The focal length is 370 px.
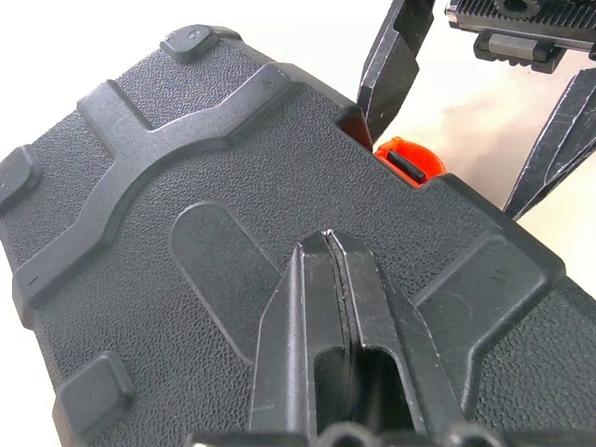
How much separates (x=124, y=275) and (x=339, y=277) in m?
0.087

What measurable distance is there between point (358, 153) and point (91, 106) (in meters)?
0.123

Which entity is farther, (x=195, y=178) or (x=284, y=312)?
(x=195, y=178)

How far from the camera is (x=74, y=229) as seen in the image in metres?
0.137

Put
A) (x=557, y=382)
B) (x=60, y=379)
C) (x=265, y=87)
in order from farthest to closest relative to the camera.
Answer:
(x=265, y=87), (x=60, y=379), (x=557, y=382)

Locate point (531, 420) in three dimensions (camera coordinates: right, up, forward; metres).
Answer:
(0.054, -0.045, 0.084)

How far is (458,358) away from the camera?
9.1cm

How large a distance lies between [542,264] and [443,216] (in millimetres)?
28

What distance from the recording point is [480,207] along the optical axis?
10.6cm

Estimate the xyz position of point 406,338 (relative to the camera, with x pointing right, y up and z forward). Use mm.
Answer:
(18, -18, 60)

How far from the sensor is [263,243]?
0.385 ft

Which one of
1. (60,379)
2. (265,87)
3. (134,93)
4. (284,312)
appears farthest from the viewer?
(134,93)

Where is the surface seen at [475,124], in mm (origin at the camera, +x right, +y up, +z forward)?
(83, 48, 170)

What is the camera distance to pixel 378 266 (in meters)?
0.080

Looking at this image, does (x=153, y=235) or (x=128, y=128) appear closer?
(x=153, y=235)

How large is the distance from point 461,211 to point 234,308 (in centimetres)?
7.3

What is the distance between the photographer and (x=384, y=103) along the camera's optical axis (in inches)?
6.25

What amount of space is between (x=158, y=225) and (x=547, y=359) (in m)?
0.122

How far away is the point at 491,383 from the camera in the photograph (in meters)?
0.090

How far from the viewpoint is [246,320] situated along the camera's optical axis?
0.355ft

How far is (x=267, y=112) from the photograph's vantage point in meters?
0.137

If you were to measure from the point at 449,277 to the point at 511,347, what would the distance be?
0.022 metres

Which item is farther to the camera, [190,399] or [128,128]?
[128,128]
